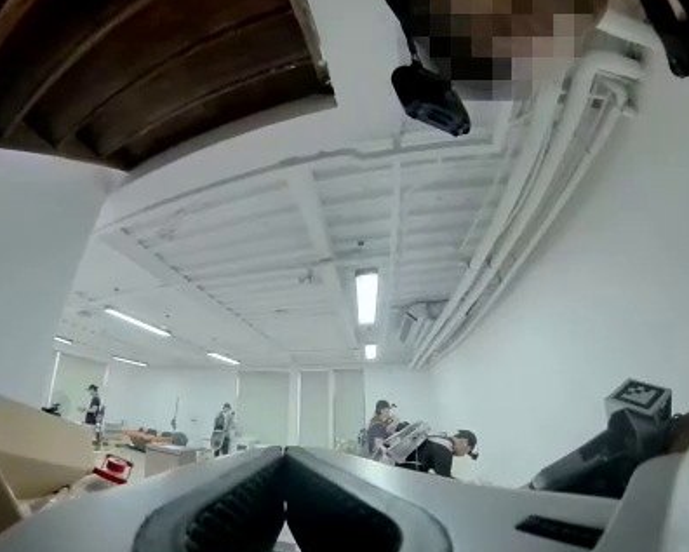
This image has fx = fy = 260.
Seen from the camera, the surface at [126, 281] lies at a depth of 235 centimeters.
The estimated distance from the surface at [474, 350] to the surface at [185, 258] is 352 centimeters.
The camera is separated from the surface at [107, 399] by 348 centimeters.
Checking the surface at [474, 350] against the surface at [319, 164], the one with less depth is the surface at [319, 164].
From the lens, the surface at [185, 258] is about 224 centimeters away.
From the viewpoint of this photo, the surface at [187, 147] is 116 centimeters away.
Measured point to point, the surface at [187, 147] and the surface at [126, 281] are 216 centimeters apart.
Straight-line distance, the surface at [107, 399] to the surface at [319, 164]: 583 centimeters.
